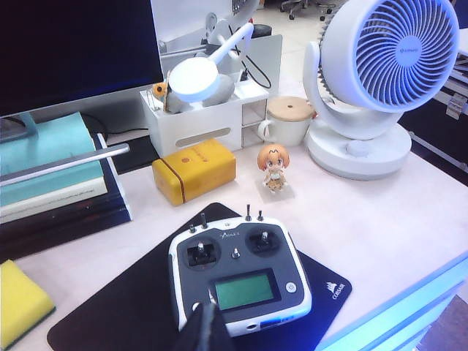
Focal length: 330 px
If x increases rightward in the image, is the image x of the controller minus the image x of the sponge positive or negative?
Answer: positive
If the sponge tows the controller behind it, which way is the pair heading in the image, left or right?
Answer: left
